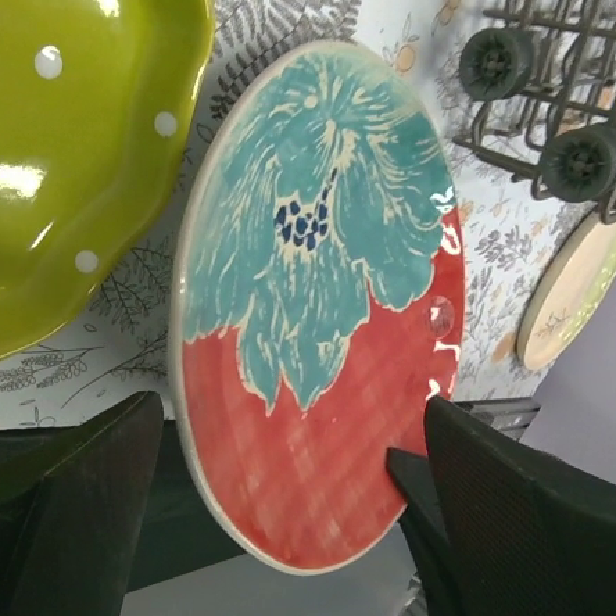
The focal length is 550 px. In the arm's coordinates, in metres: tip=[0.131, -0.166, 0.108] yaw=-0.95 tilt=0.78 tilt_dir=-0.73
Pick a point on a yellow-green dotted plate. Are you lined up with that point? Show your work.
Yellow-green dotted plate: pixel (24, 124)
Spot straight below the gripper: (204, 337)
Error right in the image ≈ -0.019 m
Error up in the image ≈ 0.059 m
Image right, in the arm's axes = (cos(yaw), sin(yaw)) = (cos(-0.95), sin(-0.95)) = (0.582, -0.813)
Image up, in the arm's axes = (-sin(yaw), cos(yaw)) = (0.813, 0.582)
Move = error right × image right + error up × image up = -0.019 × (0.582, -0.813) + 0.059 × (0.813, 0.582) = (0.037, 0.050) m
Goal = tip + move = (0.131, -0.166) + (0.037, 0.050) = (0.168, -0.116) m
Distance to move = √(0.037² + 0.050²) = 0.062 m
Lined up (within 0.02 m)? 0.062 ≥ 0.02, so no
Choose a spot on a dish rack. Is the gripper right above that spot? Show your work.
Dish rack: pixel (595, 90)
Spot straight below the gripper: (204, 337)
Error right in the image ≈ 0.358 m
Error up in the image ≈ -0.006 m (as if seen from straight overhead; perspective puts the point's pixel above the landing spot)
Image right, in the arm's axes = (cos(yaw), sin(yaw)) = (cos(-0.95), sin(-0.95)) = (0.582, -0.813)
Image up, in the arm's axes = (-sin(yaw), cos(yaw)) = (0.813, 0.582)
Move = error right × image right + error up × image up = 0.358 × (0.582, -0.813) + (-0.006) × (0.813, 0.582) = (0.203, -0.295) m
Goal = tip + move = (0.131, -0.166) + (0.203, -0.295) = (0.334, -0.461) m
Distance to move = √(0.203² + (-0.295)²) = 0.358 m
Lined up (within 0.02 m)? 0.358 ≥ 0.02, so no
